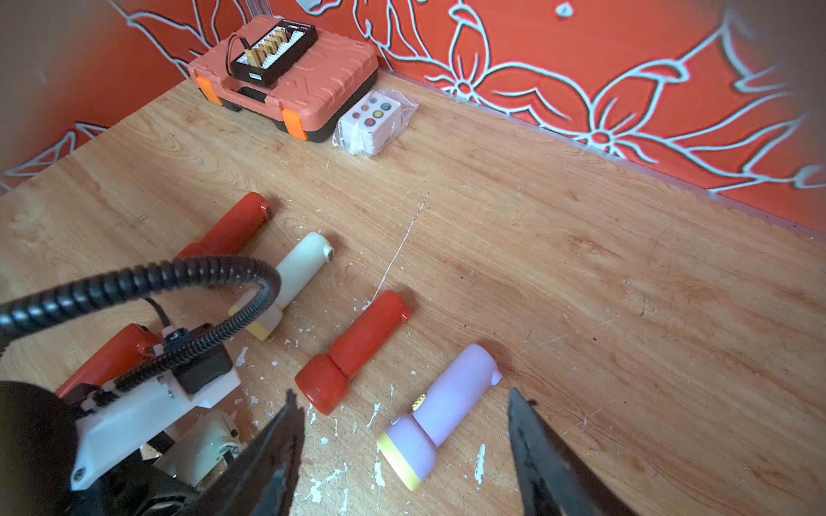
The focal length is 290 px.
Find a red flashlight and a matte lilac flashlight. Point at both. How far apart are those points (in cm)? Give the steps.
Red flashlight: at (322, 380), depth ≈ 25.7 cm
Matte lilac flashlight: at (420, 431), depth ≈ 24.0 cm
Offset across the image ≈ 9.1 cm
Depth offset = 25.7 − 24.0 = 1.7 cm
Straight-line distance = √(offset across the image² + depth offset²) = √(9.1² + 1.7²) = 9.3 cm
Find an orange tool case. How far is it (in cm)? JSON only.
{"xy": [334, 74], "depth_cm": 45.8}
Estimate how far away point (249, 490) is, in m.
0.064
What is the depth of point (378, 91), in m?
0.454
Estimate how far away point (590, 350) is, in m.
0.299
